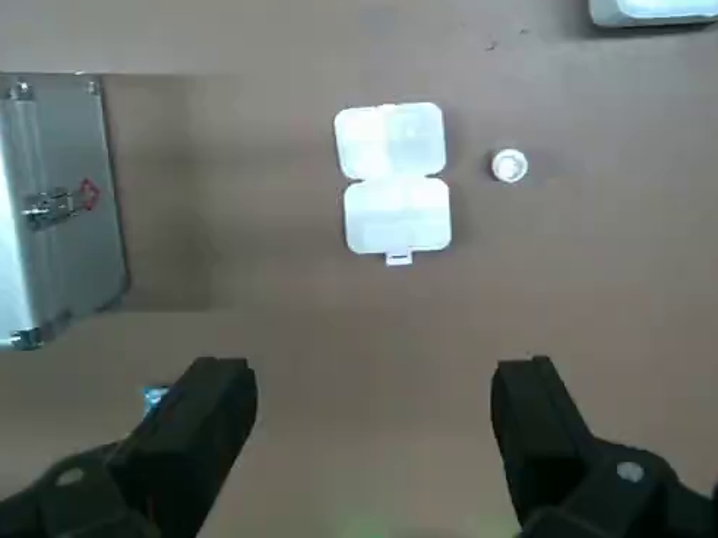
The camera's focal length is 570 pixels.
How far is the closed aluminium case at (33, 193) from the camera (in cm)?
51.4
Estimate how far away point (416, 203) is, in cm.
59.8
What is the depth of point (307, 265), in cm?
63.6
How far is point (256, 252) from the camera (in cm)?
63.8
